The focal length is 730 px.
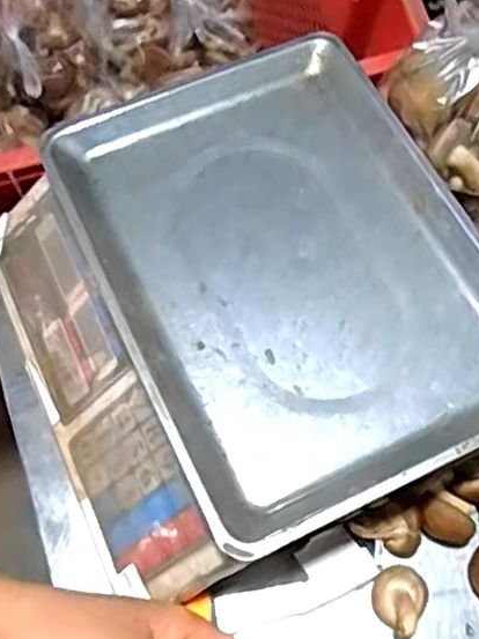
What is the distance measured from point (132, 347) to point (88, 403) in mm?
73

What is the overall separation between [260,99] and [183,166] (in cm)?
8.5

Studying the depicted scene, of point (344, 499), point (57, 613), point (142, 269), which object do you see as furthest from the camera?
point (142, 269)

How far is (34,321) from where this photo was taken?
55.8 cm

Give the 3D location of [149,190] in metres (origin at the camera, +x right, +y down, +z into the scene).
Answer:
(-0.064, -0.092, 0.536)

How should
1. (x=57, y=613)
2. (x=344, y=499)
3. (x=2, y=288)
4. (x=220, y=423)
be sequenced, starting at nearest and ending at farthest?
(x=57, y=613) < (x=344, y=499) < (x=220, y=423) < (x=2, y=288)

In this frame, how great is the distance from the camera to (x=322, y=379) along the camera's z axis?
1.523 feet

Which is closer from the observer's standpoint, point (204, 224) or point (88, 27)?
point (204, 224)

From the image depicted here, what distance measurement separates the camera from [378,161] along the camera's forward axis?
1.753 ft

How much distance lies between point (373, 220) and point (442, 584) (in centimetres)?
26.2

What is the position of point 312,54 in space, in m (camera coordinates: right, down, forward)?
(0.058, -0.204, 0.576)

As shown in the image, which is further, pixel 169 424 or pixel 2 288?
pixel 2 288

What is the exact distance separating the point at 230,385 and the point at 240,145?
19.3cm

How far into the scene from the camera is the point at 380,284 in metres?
0.50

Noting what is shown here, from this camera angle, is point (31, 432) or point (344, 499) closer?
point (344, 499)

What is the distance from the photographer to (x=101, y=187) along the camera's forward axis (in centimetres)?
53.3

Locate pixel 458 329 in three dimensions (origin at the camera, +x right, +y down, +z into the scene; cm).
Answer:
(14.5, 0.7, 47.5)

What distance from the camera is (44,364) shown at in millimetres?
542

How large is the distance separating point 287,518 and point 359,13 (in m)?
0.50

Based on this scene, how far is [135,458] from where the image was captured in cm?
47.7

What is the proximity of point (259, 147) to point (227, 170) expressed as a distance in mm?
31

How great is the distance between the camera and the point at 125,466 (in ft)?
1.58

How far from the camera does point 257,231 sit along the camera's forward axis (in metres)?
0.52
